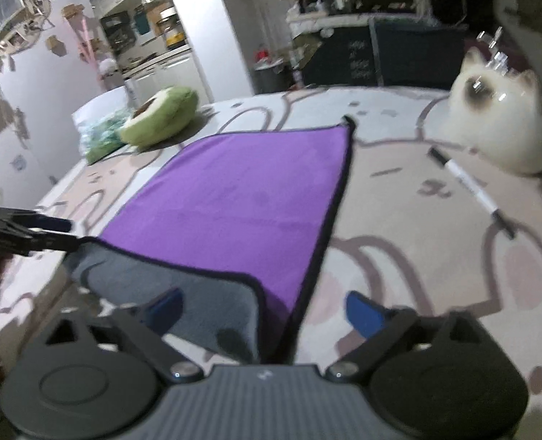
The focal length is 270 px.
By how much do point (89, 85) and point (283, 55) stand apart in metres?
1.774

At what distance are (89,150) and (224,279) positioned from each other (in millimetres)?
606

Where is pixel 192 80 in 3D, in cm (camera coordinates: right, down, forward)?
(-70.3, -128.1, 215.0)

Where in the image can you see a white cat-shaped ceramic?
(499, 122)

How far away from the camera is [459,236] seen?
185mm

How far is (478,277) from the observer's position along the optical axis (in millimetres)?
155

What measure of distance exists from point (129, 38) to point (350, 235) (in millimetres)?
3541

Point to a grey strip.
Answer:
(213, 307)

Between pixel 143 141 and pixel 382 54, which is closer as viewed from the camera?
pixel 143 141

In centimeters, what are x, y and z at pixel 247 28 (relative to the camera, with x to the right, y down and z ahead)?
(-18.1, -160.5, 182.3)

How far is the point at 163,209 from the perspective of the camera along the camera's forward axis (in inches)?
12.23

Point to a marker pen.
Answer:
[473,188]

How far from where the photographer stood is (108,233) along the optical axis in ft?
1.015

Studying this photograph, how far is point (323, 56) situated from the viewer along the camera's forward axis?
171.7cm

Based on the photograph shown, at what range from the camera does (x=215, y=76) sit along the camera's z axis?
2028mm

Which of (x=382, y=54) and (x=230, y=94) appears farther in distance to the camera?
(x=230, y=94)

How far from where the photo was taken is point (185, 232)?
27.0cm

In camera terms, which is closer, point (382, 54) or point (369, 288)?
point (369, 288)

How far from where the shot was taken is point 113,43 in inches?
94.45

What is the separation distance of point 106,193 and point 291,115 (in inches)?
13.95

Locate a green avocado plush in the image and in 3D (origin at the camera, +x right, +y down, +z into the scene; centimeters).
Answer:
[159, 116], at (-20.3, -19.3, 44.1)
